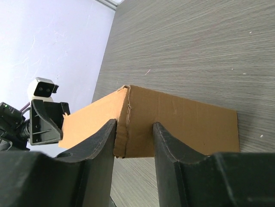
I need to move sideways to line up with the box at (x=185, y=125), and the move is 0.051 m to the right.
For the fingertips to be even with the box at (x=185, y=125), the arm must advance 0.013 m.
